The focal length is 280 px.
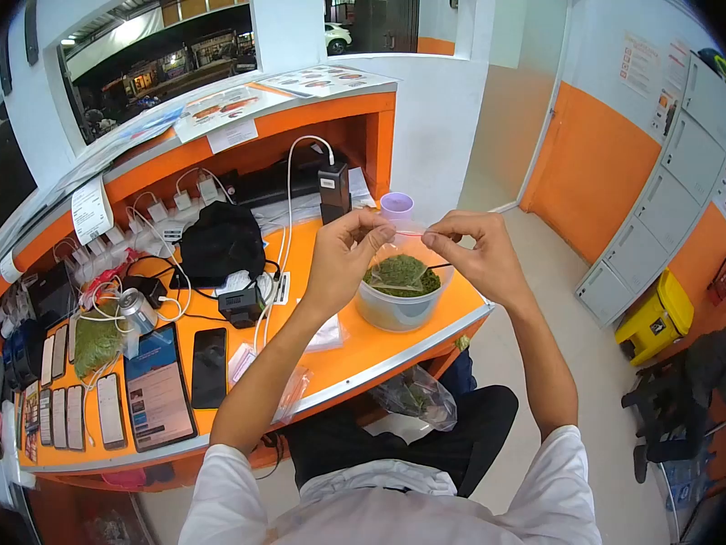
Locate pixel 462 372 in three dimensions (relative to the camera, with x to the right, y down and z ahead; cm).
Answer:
(37.5, 37.1, 94.8)

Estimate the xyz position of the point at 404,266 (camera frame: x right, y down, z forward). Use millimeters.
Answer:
(49, -8, 327)

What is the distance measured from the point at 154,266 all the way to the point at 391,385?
0.721 m

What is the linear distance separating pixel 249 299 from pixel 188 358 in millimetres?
183

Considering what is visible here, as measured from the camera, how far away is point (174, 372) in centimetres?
42.1

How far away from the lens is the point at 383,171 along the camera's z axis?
658 mm

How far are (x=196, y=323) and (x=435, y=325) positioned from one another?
1.581ft

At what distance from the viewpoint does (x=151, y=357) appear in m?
0.432

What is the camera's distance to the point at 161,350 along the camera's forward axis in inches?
17.62

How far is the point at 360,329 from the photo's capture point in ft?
1.636

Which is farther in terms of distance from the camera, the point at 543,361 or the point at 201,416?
the point at 201,416

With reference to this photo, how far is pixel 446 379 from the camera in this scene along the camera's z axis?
2.910ft

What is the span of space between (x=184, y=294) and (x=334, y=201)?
0.396 m

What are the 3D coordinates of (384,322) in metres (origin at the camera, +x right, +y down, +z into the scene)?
(0.036, 0.085, 0.474)

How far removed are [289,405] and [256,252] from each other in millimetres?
315

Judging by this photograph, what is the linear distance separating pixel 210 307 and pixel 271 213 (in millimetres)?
269

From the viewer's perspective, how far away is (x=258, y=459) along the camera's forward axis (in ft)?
3.032

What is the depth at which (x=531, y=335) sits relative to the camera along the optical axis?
0.904ft

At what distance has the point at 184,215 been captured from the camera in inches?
24.81
